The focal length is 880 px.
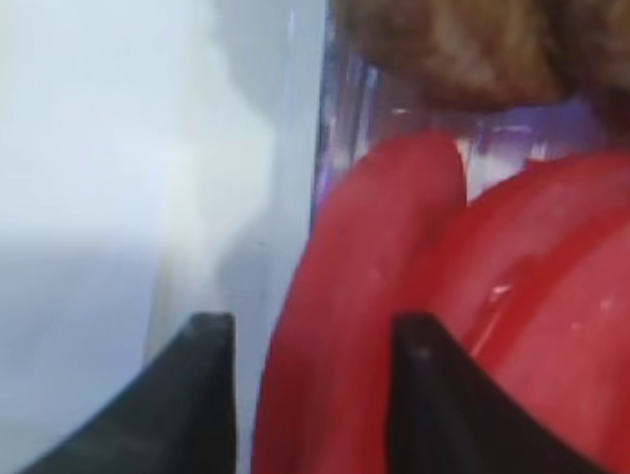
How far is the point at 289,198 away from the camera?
0.593ft

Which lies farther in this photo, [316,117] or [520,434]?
[316,117]

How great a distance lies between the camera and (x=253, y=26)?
17.4cm

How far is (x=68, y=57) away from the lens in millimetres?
176

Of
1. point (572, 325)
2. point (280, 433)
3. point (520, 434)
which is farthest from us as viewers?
point (572, 325)

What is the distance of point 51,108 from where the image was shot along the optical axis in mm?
178

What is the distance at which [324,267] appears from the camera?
0.384 feet

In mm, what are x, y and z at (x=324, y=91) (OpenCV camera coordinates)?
(2, -29, 176)

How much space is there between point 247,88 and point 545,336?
7.8 centimetres

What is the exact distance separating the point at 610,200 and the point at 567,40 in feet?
0.09

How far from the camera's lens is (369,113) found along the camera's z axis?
17.6 centimetres

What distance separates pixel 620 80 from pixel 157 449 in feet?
0.29

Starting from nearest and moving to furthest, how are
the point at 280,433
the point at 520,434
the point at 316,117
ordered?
the point at 520,434, the point at 280,433, the point at 316,117

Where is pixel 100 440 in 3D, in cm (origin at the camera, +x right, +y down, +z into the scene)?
(-2.0, 1.9, 8.4)

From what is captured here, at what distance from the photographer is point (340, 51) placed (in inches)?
6.88

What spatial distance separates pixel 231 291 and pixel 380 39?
0.08m

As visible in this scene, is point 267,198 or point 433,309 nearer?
point 433,309

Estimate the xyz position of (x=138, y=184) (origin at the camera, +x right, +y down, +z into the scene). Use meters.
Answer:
(-0.036, -0.011, 0.181)

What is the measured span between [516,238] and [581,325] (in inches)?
0.72

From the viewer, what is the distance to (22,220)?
0.600 ft

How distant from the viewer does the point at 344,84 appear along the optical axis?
176 millimetres

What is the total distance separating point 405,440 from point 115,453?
0.04 m
